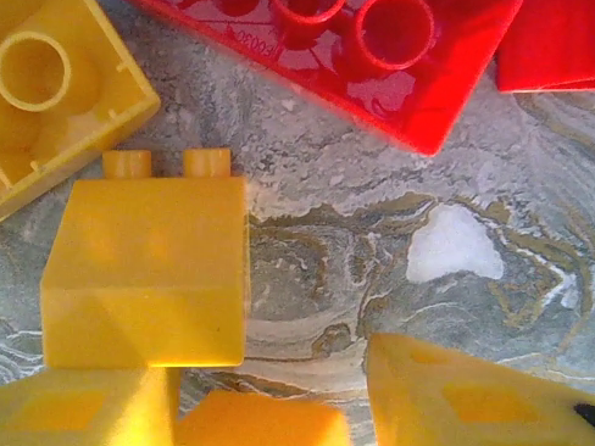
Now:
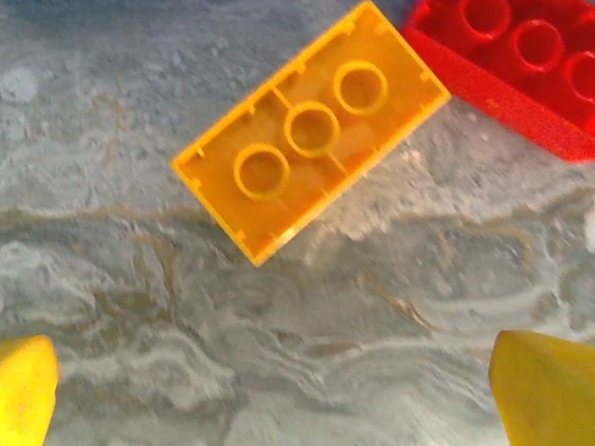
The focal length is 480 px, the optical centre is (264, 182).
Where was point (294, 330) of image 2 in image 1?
[3, 316]
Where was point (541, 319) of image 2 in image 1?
[325, 354]
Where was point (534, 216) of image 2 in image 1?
[341, 223]
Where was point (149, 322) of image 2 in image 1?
out of view
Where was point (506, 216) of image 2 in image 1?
[301, 217]
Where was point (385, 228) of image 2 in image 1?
hidden
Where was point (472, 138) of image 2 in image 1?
[270, 104]
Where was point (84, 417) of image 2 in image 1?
out of view
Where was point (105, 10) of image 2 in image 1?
out of view
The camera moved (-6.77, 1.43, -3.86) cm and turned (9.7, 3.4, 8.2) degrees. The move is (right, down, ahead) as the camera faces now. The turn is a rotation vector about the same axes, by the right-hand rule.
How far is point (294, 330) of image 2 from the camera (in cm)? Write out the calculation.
Match in image 1: (3, 316)
Lens distortion: small
With the camera's turn undone = (3, 316) rotated by (-9.7, -3.4, -8.2) degrees = (-26, 459)
Disparity in x = -26 − 294 = -320 px
Pixels from centre = -26 − 264 = -290 px
Depth = (focal length × move right − pixels from centre × move ahead) ÷ disparity = (480 × (-6.77) − (-290) × (-3.86)) ÷ (-320) = (-3249.6 − 1119.4) ÷ (-320) = -4369 ÷ (-320) = 13.7 cm
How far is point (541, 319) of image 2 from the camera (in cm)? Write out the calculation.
Match in image 1: (325, 354)
Lens distortion: small
With the camera's turn undone = (325, 354) rotated by (-9.7, -3.4, -8.2) degrees = (332, 441)
Disparity in x = 332 − 541 = -209 px
Pixels from centre = 332 − 264 = 68 px
Depth = (focal length × move right − pixels from centre × move ahead) ÷ disparity = (480 × (-6.77) − 68 × (-3.86)) ÷ (-209) = (-3249.6 − (-262.48)) ÷ (-209) = -2987.12 ÷ (-209) = 14.3 cm
